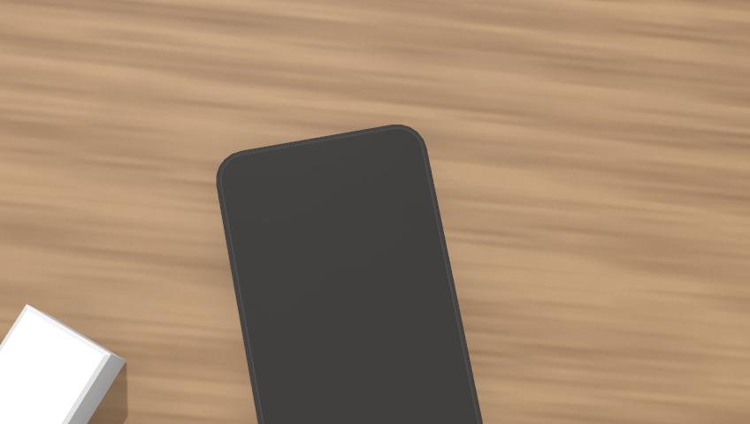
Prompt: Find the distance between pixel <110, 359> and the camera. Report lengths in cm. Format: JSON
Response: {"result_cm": 39.0}

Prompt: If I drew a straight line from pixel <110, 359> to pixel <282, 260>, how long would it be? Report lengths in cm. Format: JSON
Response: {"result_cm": 6.7}

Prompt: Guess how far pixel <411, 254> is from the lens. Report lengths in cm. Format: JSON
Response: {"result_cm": 42.4}

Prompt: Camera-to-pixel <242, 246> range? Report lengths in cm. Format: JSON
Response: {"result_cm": 42.1}

